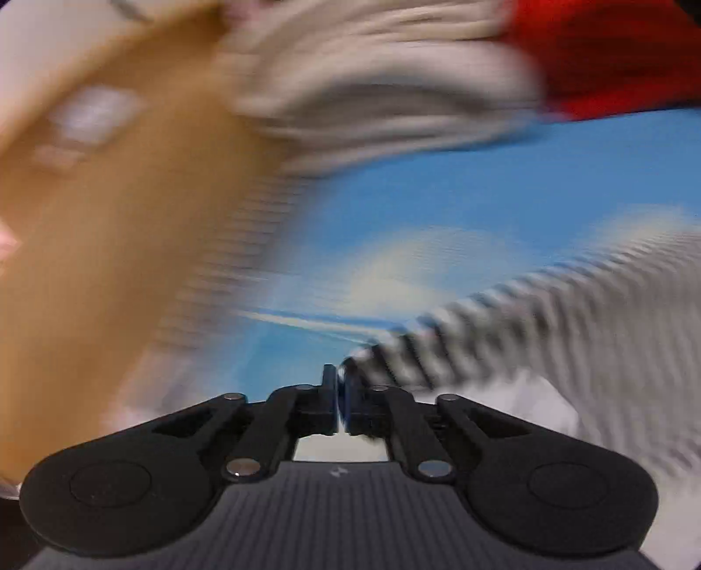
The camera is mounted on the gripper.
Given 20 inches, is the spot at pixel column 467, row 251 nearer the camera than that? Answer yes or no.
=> Yes.
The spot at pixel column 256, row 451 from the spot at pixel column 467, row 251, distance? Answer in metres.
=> About 0.306 metres.
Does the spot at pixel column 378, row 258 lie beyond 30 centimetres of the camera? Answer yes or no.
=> Yes.
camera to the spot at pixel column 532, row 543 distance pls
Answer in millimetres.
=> About 35 millimetres.
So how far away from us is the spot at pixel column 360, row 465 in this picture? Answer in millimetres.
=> About 61 millimetres.
